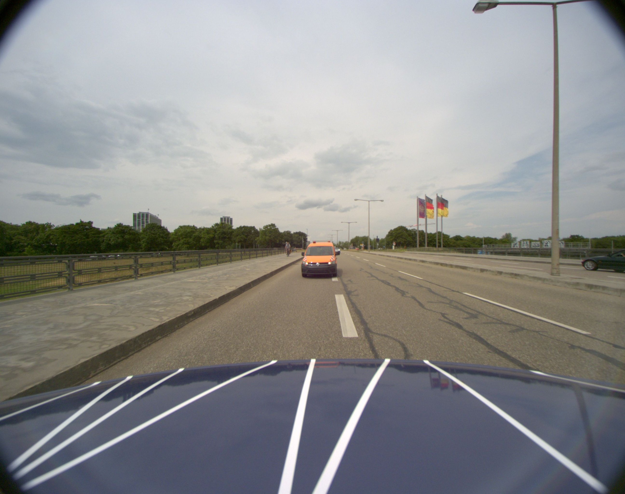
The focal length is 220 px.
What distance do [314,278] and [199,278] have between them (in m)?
5.35

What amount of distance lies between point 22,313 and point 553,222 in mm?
15631

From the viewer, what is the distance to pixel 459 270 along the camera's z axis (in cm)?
1259

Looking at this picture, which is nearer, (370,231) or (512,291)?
(512,291)

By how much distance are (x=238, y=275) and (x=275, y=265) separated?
5888mm

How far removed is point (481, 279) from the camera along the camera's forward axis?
387 inches

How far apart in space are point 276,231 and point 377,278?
6908cm

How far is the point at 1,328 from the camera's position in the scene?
13.0 feet

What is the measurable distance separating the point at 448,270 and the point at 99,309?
15678 millimetres

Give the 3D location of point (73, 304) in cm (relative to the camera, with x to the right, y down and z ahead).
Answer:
(-608, 140, 556)

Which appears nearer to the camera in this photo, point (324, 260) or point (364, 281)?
point (364, 281)

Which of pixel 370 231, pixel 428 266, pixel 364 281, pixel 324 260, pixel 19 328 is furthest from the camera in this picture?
pixel 370 231

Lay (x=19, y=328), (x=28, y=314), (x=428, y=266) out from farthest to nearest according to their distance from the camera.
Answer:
(x=428, y=266)
(x=28, y=314)
(x=19, y=328)

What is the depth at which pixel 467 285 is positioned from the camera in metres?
8.68

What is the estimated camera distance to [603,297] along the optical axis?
19.9ft

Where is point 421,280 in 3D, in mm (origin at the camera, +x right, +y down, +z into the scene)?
(4991, 1425, 10208)

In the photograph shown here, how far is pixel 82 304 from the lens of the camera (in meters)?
5.58

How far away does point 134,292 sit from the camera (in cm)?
694

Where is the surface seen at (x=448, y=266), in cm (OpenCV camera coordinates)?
(846, 106, 1375)

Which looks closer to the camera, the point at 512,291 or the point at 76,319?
the point at 76,319

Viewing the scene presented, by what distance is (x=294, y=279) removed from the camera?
11128 mm

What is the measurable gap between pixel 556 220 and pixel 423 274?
17.7ft

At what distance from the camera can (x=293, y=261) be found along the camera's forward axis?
69.6 feet
